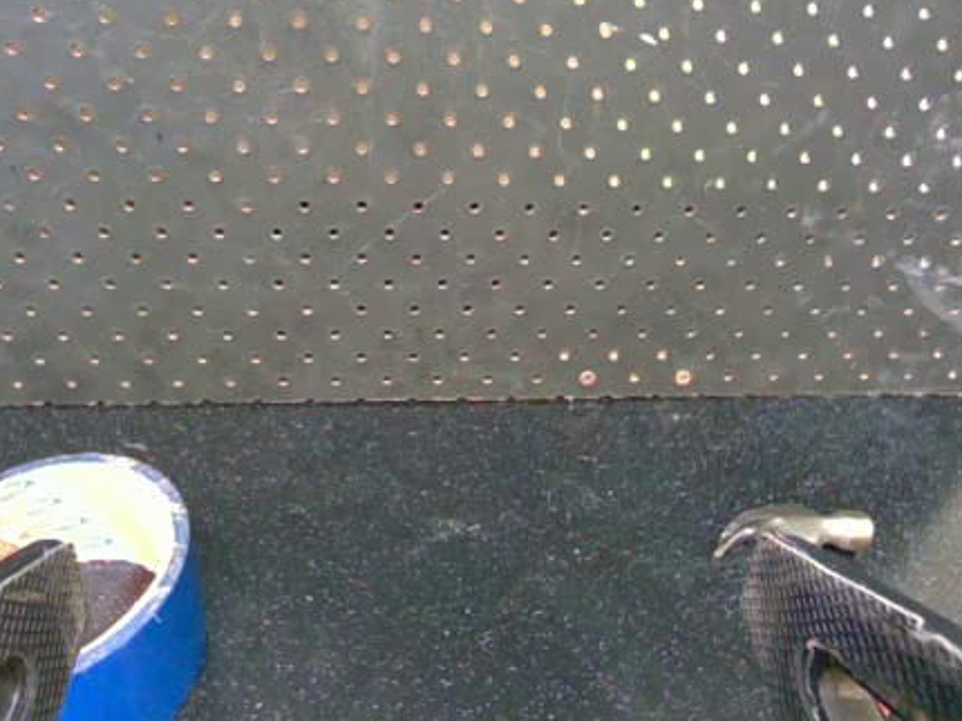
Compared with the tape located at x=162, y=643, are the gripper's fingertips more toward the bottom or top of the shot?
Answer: Top.
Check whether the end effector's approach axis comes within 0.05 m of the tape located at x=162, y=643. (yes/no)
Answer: No.
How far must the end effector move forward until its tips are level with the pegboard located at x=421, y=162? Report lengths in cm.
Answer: Around 24.4 cm.
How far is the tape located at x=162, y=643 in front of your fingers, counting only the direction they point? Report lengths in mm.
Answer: Around 70 mm.
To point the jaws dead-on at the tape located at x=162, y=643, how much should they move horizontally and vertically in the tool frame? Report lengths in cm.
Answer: Left 7.7 cm, down 11.1 cm.
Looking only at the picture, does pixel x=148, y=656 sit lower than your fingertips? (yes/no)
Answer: Yes.
